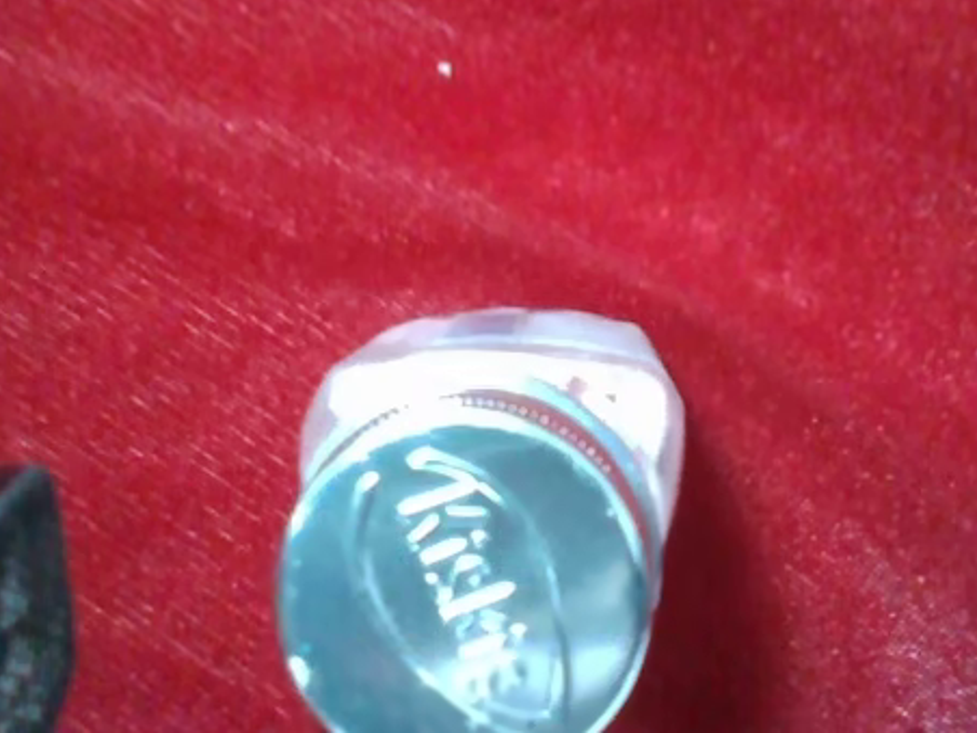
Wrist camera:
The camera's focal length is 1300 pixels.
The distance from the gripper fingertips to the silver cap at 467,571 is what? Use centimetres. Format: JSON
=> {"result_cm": 1.6}
